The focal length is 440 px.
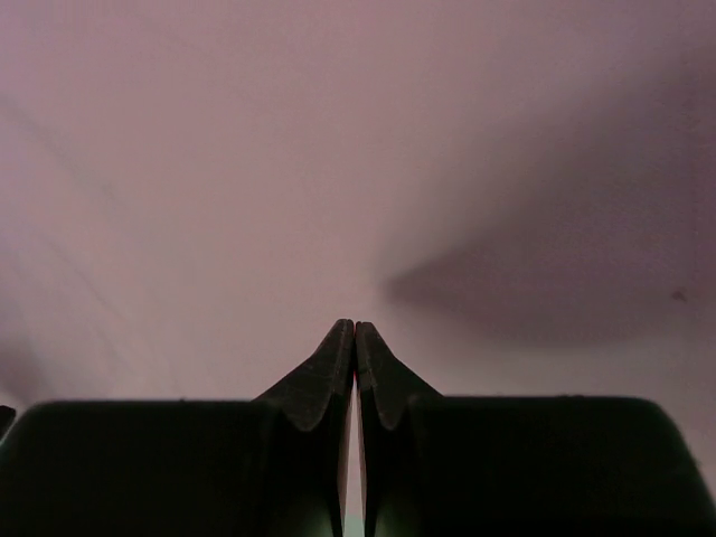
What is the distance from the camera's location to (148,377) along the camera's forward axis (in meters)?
0.27

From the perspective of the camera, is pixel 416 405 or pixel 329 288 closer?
pixel 416 405

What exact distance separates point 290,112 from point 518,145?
73mm

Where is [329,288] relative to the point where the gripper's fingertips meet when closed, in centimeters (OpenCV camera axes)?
(-0.7, -1.0, 2.4)

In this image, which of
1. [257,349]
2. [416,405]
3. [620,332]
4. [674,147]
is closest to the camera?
[416,405]

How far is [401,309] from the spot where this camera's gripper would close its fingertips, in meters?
0.02

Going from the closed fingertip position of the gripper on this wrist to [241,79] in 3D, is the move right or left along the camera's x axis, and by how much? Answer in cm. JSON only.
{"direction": "left", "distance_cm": 3.6}

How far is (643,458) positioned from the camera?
30 mm

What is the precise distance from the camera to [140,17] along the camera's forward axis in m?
0.15

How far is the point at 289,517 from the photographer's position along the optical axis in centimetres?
4.7

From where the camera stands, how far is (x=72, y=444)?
31 millimetres

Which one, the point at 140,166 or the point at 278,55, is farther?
the point at 140,166

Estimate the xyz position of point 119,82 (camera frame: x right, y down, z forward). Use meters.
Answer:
(-0.093, -0.073, 0.171)

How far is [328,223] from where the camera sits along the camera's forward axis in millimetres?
159

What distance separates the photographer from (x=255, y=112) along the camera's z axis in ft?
0.50

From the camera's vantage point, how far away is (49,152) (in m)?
0.21

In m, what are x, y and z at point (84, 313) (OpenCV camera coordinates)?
(-0.167, 0.029, 0.269)

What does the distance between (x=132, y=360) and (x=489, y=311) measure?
0.22 m

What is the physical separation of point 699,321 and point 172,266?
0.668ft

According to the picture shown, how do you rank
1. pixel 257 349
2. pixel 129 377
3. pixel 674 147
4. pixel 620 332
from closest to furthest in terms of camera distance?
pixel 674 147 → pixel 620 332 → pixel 257 349 → pixel 129 377

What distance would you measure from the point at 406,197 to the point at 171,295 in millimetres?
139

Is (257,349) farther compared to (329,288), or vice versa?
(257,349)

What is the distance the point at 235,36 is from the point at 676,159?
5.19 inches

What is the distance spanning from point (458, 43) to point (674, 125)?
56mm

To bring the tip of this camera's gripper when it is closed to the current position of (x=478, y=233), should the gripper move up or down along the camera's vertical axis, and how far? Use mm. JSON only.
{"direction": "up", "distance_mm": 29}

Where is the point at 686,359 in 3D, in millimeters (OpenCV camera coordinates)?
(97, 27, 127)

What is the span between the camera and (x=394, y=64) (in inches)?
4.91
